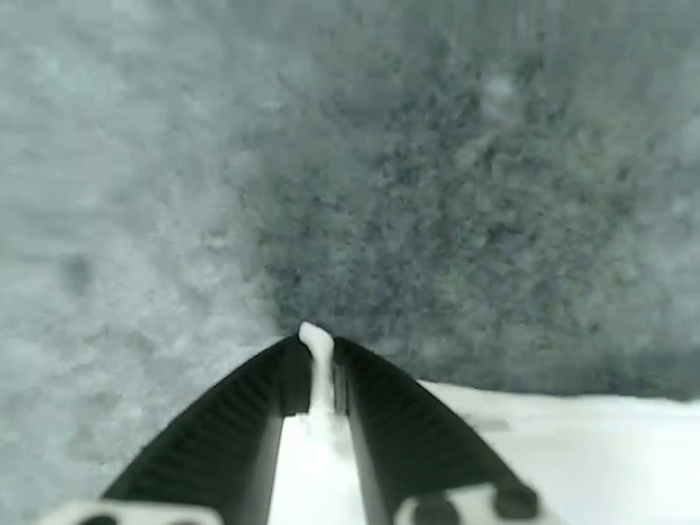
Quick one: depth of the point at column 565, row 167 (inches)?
Looks like 4.4 in.
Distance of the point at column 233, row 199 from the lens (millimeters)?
I'd estimate 113 mm.
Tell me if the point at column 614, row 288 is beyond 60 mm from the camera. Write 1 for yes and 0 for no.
1
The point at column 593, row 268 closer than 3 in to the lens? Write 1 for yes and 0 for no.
0
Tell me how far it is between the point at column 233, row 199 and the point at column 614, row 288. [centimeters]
Estimated: 9.2 cm.
